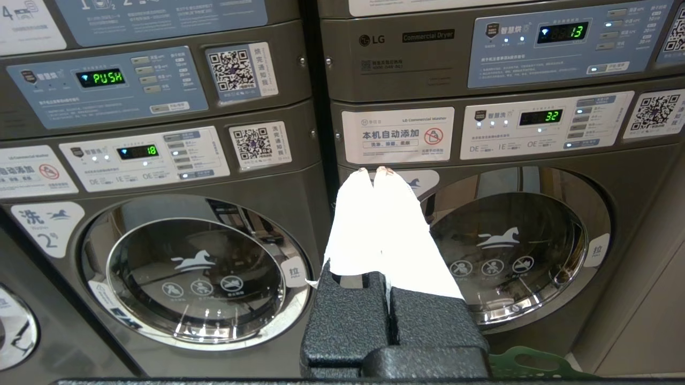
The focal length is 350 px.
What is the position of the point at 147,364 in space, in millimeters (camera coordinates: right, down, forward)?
(-598, 527, 1060)

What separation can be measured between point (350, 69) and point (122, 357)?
115.8 cm

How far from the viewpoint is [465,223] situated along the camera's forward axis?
74.8cm

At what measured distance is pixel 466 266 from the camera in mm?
826

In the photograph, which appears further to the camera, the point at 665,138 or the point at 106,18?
the point at 665,138

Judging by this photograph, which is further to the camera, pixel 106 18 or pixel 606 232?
pixel 606 232

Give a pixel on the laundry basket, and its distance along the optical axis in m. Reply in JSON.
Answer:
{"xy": [535, 366], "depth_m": 0.884}

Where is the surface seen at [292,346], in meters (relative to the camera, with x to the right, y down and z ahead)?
(-0.148, 0.449, 1.020)

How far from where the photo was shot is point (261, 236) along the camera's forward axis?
0.781 metres

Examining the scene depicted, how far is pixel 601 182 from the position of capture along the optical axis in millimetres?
693

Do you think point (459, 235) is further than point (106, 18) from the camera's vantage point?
Yes

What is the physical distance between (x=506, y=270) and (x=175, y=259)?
79.0 cm

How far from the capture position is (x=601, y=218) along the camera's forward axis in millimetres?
759

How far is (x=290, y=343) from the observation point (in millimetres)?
1014

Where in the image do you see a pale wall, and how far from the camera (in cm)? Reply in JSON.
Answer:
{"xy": [641, 300], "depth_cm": 89.4}

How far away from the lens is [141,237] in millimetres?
768

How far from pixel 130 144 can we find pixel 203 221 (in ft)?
0.697

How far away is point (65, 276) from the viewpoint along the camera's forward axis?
820mm

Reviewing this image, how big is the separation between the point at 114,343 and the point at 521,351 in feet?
3.824
